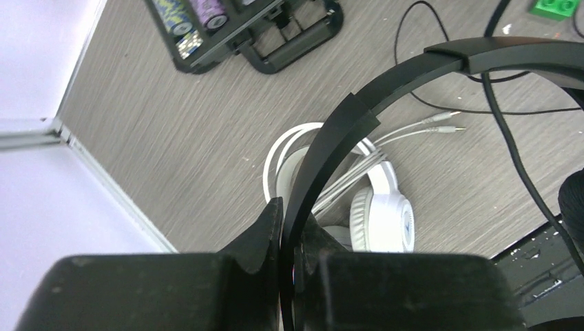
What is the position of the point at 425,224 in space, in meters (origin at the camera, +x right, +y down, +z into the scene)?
(0.179, 0.076, 0.395)

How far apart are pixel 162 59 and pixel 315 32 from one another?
27.1 cm

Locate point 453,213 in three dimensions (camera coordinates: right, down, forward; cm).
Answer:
(20.8, 5.9, 38.0)

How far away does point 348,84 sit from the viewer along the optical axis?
0.40m

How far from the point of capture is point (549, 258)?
0.35 m

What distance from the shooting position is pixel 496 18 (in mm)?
319

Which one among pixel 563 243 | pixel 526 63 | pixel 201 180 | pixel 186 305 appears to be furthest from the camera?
pixel 201 180

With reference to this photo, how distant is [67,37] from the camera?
53.0cm

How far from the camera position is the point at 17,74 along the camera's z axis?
0.52 m

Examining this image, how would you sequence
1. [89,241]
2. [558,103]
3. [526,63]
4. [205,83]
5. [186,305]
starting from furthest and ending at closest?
[89,241]
[205,83]
[558,103]
[526,63]
[186,305]

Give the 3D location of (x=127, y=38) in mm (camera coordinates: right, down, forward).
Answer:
(-282, -221, 508)

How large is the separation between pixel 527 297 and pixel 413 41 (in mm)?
346

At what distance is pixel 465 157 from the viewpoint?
0.36 metres

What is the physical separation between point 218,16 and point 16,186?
1.649 ft

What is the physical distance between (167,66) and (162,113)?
79mm

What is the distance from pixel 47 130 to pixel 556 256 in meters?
0.91

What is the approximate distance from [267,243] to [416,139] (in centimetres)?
34.5

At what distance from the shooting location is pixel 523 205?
351mm

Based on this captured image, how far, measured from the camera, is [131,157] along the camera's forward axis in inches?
21.99

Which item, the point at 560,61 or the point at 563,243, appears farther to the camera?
the point at 563,243

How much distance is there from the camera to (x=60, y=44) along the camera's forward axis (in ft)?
1.74

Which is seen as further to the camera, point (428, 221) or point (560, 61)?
point (428, 221)

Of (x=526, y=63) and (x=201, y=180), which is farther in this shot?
(x=201, y=180)
